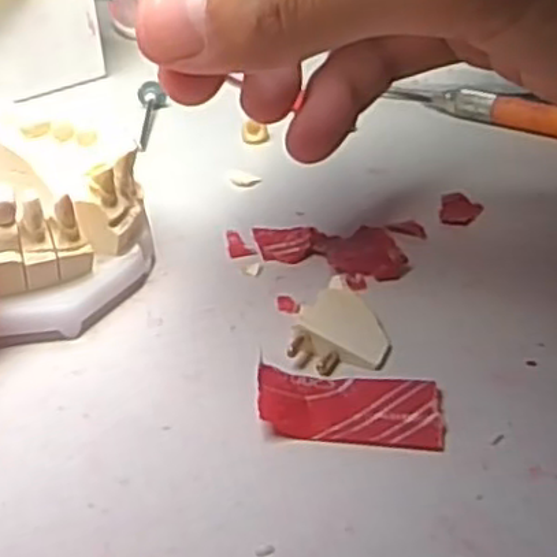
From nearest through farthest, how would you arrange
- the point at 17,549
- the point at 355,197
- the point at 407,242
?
the point at 17,549, the point at 407,242, the point at 355,197

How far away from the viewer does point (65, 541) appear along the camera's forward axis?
0.445 feet

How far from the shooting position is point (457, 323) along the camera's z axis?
183mm

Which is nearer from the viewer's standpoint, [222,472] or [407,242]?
[222,472]

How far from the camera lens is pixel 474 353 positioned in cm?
17.3

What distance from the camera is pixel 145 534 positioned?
0.14 m

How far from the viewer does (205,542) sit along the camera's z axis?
0.13 metres

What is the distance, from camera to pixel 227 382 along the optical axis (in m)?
0.17

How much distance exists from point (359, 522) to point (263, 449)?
23 mm

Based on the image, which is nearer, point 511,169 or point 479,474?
point 479,474

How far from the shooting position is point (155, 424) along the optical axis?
0.16m

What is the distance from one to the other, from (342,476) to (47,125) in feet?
0.39

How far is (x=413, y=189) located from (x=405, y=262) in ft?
0.14

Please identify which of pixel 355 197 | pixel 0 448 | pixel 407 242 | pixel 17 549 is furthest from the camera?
pixel 355 197

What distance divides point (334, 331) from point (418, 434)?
0.101ft

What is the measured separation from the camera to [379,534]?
13.4cm

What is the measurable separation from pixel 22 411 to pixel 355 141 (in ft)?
0.48

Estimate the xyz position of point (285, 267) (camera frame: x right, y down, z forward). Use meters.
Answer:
(0.002, -0.003, 0.204)

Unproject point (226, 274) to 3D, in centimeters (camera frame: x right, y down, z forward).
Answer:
(-1.3, -0.1, 20.3)

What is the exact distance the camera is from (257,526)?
0.449ft

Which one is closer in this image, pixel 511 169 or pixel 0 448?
pixel 0 448

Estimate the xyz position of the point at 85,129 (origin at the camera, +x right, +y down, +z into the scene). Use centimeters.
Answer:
(-4.7, -3.6, 20.6)

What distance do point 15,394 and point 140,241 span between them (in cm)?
5.1
